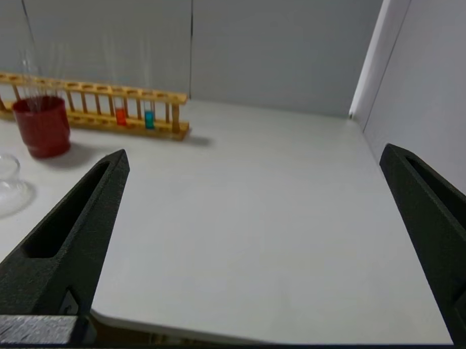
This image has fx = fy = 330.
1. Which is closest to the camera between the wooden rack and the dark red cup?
the dark red cup
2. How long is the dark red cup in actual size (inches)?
~4.1 inches
